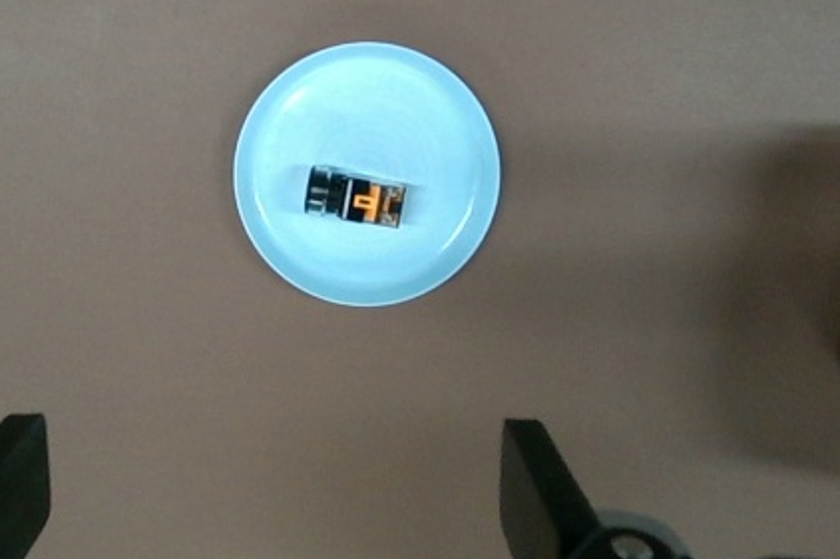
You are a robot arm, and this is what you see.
Q: Let me know whether the light blue plate at (377, 110) exceeds 10 cm in width. (Y/N)
A: Y
Q: please estimate depth for the light blue plate at (377, 110)
A: The light blue plate at (377, 110) sits about 55.0 cm away.
